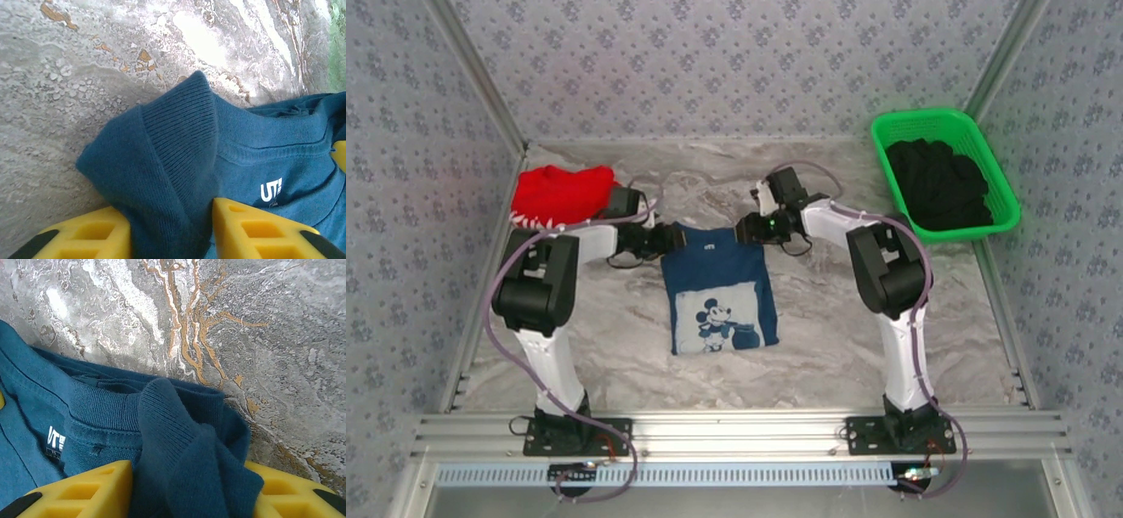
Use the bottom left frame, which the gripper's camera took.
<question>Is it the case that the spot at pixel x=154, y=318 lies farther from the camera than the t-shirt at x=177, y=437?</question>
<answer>Yep.</answer>
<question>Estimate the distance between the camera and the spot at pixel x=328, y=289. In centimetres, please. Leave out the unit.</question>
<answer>7.6</answer>
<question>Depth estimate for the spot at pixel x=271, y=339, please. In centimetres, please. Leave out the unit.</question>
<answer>8.5</answer>
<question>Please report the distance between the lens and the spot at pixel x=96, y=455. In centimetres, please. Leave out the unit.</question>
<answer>10.0</answer>
